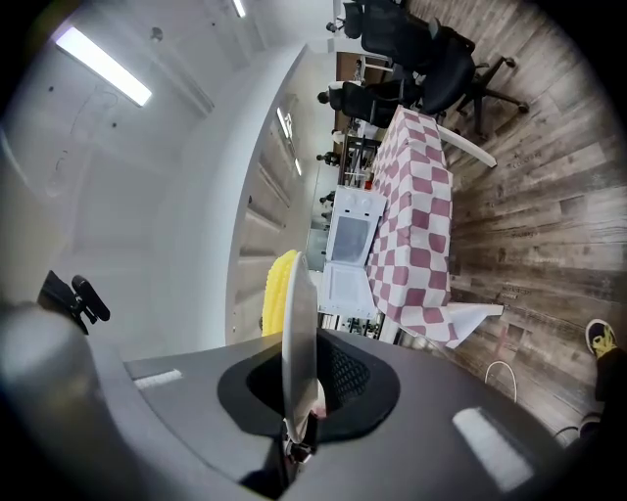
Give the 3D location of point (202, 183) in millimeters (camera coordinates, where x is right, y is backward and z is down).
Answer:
(-1595, -1720, -1027)

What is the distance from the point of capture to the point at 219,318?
5.362 ft

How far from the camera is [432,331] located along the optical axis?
1.276 ft

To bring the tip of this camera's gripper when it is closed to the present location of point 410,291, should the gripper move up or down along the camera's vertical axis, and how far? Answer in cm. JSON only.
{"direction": "down", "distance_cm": 7.1}

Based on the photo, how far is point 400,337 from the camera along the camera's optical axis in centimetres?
138.4

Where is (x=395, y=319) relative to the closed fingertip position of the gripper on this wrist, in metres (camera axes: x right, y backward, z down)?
(0.285, -0.334, 0.167)

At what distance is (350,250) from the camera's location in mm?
860

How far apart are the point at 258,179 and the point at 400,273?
15.132ft

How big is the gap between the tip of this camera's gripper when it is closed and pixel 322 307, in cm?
50.8

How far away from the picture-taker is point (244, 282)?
4.309 metres

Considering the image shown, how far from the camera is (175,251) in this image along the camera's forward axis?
1712mm

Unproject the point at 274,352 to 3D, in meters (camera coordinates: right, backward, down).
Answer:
(-0.021, -0.070, 0.053)

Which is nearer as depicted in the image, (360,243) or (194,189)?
(360,243)

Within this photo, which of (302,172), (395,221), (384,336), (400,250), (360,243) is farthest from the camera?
(302,172)

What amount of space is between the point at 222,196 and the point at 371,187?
176.7cm

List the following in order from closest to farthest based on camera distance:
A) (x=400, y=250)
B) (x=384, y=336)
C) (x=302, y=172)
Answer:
1. (x=400, y=250)
2. (x=384, y=336)
3. (x=302, y=172)

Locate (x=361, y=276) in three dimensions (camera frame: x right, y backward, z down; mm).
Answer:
(264, -790, 121)

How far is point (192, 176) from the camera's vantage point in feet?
5.687

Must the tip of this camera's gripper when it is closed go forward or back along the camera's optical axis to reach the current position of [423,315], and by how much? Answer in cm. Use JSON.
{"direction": "forward", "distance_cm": 32.2}

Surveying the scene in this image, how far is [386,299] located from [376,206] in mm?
427

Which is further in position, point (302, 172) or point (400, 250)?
point (302, 172)

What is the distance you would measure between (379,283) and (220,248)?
1.786m

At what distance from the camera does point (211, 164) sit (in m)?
1.714

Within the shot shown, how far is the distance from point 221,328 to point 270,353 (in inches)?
84.61

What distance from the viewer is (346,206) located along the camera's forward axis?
69.7cm

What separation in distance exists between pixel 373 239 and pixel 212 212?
1.950 m

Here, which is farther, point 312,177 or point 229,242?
point 312,177
